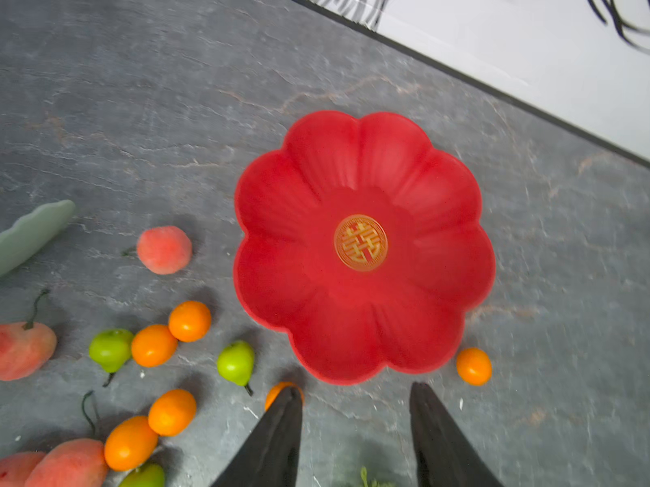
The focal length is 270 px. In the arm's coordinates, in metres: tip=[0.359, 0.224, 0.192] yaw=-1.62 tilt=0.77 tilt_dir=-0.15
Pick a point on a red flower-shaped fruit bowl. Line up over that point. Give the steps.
Red flower-shaped fruit bowl: at (364, 266)
Where the gripper would land: (334, 359)
Offset right in the picture ~ 0.033 m
Offset up in the picture ~ 0.086 m
Picture right, in the arm's axes = (cos(yaw), sin(yaw)) = (cos(-1.62), sin(-1.62)) = (-0.049, -0.999)
Picture up, in the arm's axes = (-sin(yaw), cos(yaw)) = (0.999, -0.049)
Move = offset right * picture right + offset up * picture up = 0.033 * (-0.049, -0.999) + 0.086 * (0.999, -0.049) = (0.084, -0.037) m
Target = tip + move = (0.359, 0.224) + (0.084, -0.037) = (0.443, 0.187) m
Distance to move = sqrt(0.084**2 + (-0.037)**2) = 0.092 m
Already lined up (within 0.02 m)? 0.092 >= 0.02, so no
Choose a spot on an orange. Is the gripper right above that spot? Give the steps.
Orange: at (172, 411)
Where the gripper would land: (334, 359)
Offset right in the picture ~ -0.128 m
Offset up in the picture ~ -0.036 m
Picture right, in the arm's axes = (cos(yaw), sin(yaw)) = (cos(-1.62), sin(-1.62)) = (-0.049, -0.999)
Picture up, in the arm's axes = (-sin(yaw), cos(yaw)) = (0.999, -0.049)
Move = offset right * picture right + offset up * picture up = -0.128 * (-0.049, -0.999) + (-0.036) * (0.999, -0.049) = (-0.030, 0.130) m
Target = tip + move = (0.359, 0.224) + (-0.030, 0.130) = (0.329, 0.354) m
Distance to move = sqrt((-0.030)**2 + 0.130**2) = 0.133 m
Lined up (within 0.02 m)? 0.133 >= 0.02, so no
